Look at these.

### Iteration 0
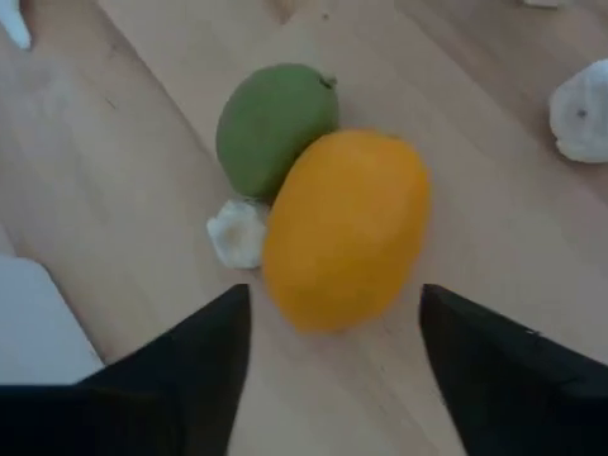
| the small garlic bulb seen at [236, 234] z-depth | 18 cm |
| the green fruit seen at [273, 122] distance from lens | 16 cm |
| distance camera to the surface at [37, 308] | 21 cm |

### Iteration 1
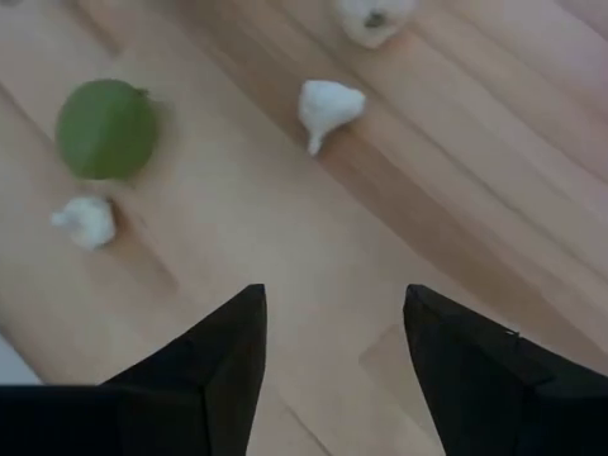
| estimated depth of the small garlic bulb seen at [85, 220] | 24 cm |
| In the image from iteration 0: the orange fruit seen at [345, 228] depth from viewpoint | 13 cm |
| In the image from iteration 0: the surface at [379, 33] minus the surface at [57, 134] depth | -6 cm |

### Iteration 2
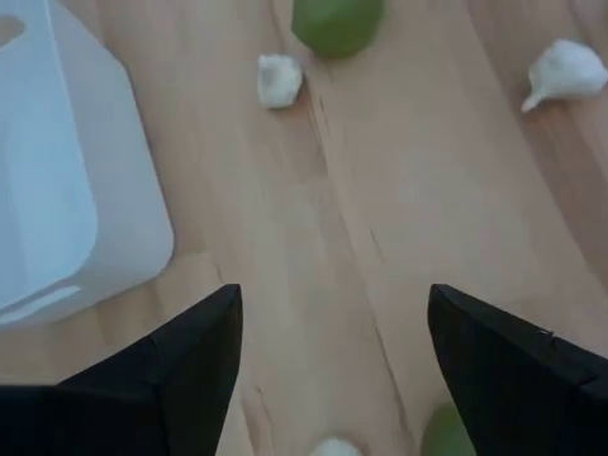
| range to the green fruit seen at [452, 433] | 19 cm |
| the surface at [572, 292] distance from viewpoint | 21 cm |

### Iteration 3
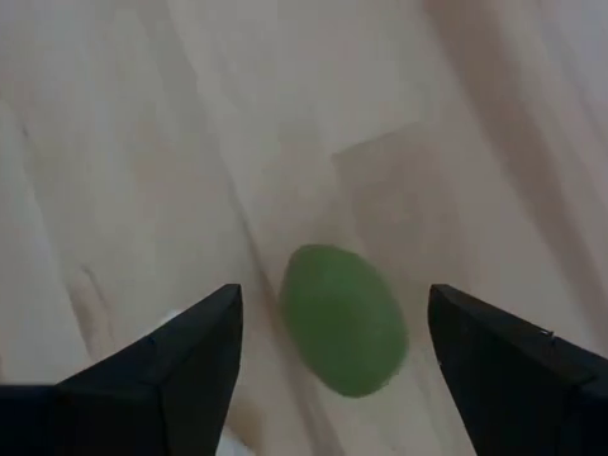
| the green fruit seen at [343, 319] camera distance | 15 cm |
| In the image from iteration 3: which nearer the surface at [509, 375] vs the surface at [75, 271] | The surface at [509, 375] |
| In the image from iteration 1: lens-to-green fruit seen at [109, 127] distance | 23 cm |
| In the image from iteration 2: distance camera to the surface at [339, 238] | 25 cm |
